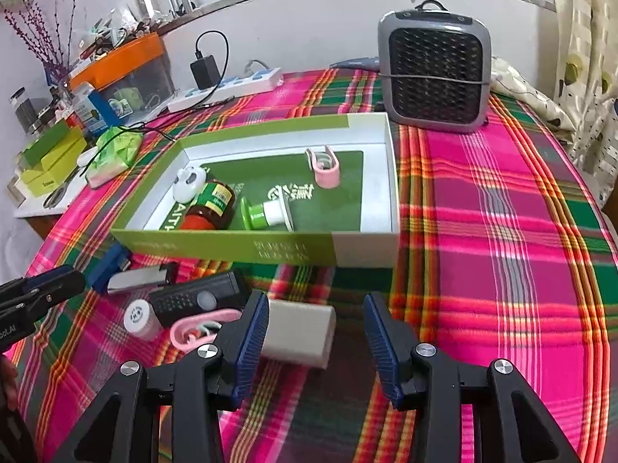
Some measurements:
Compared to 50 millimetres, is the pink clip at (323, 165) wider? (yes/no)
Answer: No
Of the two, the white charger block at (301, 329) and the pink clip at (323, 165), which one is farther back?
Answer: The pink clip
